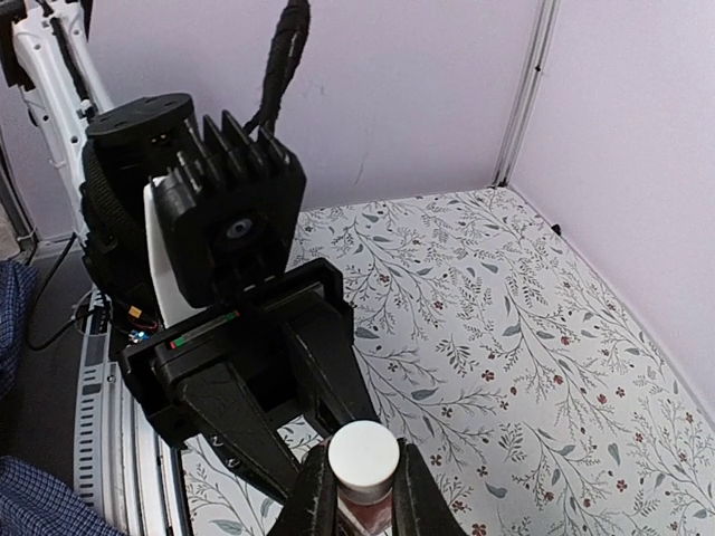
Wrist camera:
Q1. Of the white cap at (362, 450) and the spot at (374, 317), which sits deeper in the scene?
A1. the spot at (374, 317)

